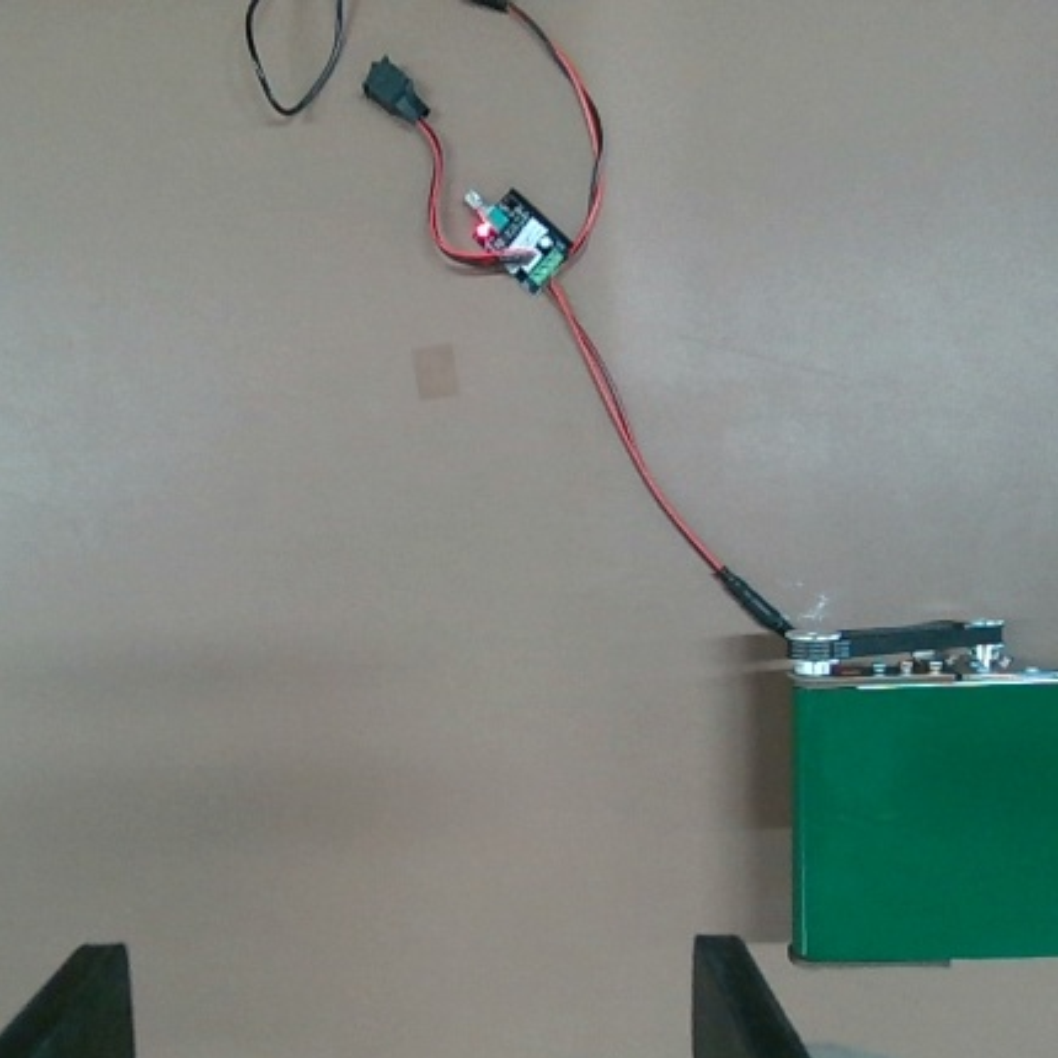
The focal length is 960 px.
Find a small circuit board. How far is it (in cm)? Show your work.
Location: (510, 222)
Opposite edges: (475, 192), (555, 272)
Apparent size = √((555 − 475)² + (272 − 192)²) = 113 px
Physical size ≈ 6.5 cm
Distance from the camera = focal length × physical size / apparent size = 960 × 6.5 / 113 = 55.2 cm
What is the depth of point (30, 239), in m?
0.55
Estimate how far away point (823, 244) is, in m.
0.53
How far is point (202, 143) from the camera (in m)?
0.54
